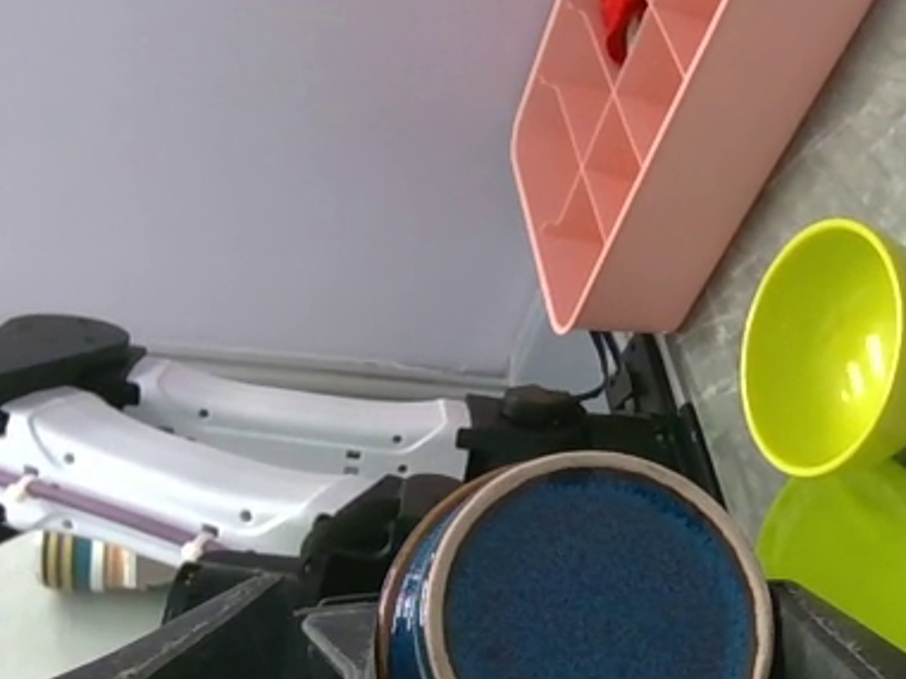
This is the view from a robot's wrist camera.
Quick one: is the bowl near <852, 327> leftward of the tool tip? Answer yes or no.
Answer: no
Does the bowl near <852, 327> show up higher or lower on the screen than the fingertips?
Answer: higher
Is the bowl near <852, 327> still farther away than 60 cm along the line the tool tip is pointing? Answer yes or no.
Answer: no
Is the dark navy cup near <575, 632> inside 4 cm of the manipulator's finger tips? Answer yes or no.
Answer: yes
